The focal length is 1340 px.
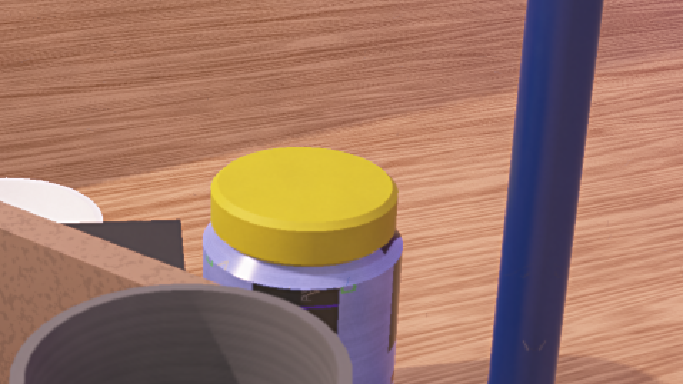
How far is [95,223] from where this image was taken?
1.619ft

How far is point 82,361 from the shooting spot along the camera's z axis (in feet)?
1.005

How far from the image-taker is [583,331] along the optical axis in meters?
0.525

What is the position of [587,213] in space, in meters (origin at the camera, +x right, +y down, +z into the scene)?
(0.113, 0.010, 0.619)

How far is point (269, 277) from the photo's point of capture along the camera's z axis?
1.310 ft

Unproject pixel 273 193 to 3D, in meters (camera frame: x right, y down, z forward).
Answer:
(-0.021, 0.000, 0.409)

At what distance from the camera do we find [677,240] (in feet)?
1.964

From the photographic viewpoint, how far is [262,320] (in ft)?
1.025

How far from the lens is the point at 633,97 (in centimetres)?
75.4

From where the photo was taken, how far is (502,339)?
382mm

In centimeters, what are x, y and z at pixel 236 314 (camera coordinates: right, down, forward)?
(-2.5, 2.9, 31.5)

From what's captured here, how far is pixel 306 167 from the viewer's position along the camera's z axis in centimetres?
42.7
